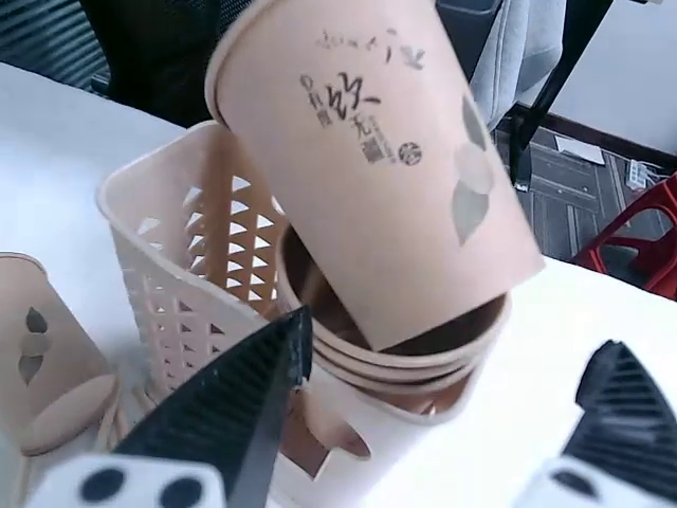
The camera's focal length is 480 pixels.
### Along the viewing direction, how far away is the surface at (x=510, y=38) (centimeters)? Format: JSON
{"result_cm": 55.3}

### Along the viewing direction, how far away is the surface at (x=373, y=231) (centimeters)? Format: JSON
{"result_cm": 12.4}

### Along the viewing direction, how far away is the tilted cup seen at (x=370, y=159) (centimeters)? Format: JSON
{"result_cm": 12.0}

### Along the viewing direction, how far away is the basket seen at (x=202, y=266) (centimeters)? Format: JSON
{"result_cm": 25.6}

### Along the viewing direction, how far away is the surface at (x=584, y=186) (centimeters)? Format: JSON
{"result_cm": 162.9}

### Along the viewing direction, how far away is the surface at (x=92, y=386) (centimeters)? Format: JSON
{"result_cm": 24.4}

